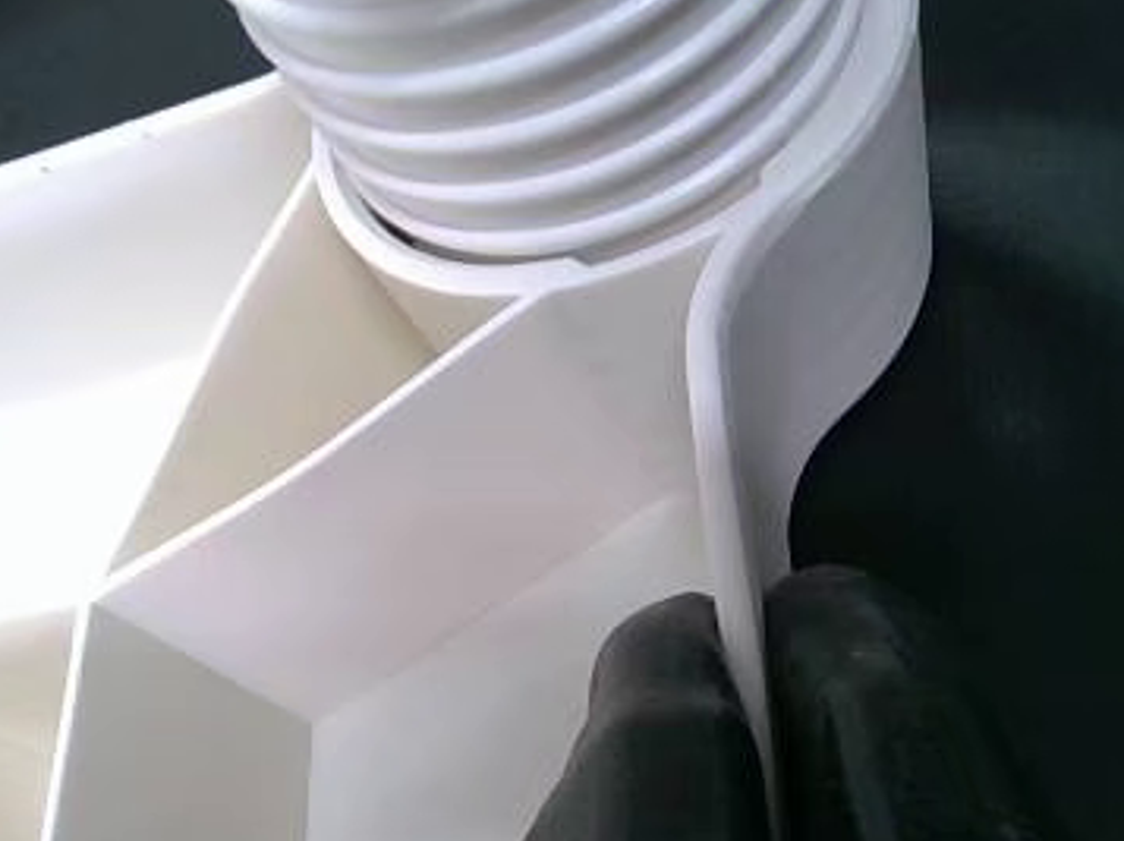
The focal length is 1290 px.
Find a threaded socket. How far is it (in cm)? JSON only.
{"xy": [574, 80], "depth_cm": 9.4}
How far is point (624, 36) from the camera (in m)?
0.093
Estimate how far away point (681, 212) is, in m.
0.105
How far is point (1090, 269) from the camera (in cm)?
13.7
